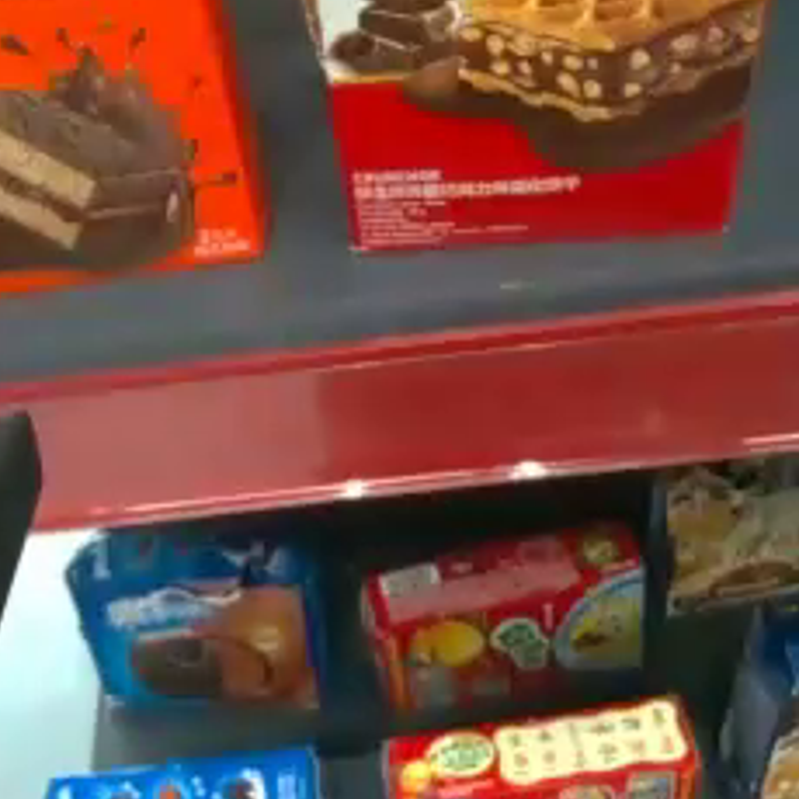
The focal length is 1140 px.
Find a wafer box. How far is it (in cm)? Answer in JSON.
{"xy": [540, 15], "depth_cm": 24.2}
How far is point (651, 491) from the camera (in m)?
0.625
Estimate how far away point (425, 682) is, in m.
0.633
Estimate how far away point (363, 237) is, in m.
0.288
